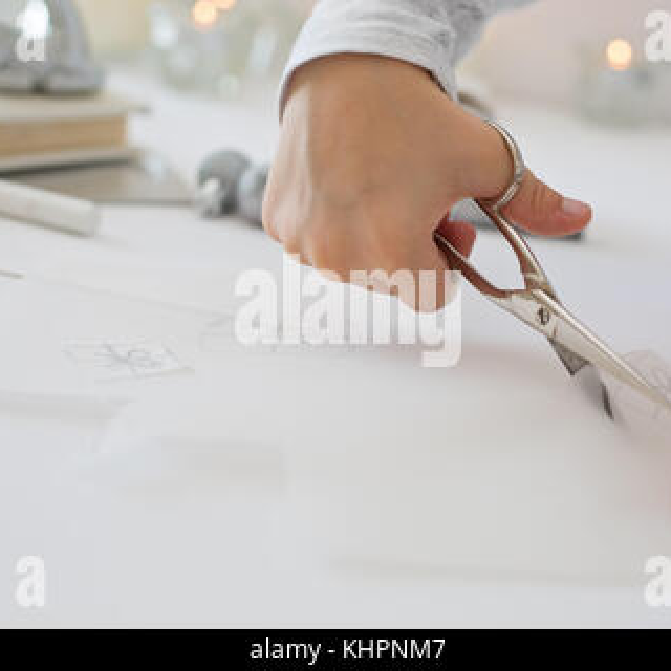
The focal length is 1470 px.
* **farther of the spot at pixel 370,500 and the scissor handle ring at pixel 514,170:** the scissor handle ring at pixel 514,170
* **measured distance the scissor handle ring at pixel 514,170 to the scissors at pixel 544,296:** 4.3 cm
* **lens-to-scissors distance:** 48.5 cm
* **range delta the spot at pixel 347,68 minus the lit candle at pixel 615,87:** -44.0 cm
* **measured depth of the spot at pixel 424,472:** 42.8 cm
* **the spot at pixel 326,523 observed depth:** 40.5 cm
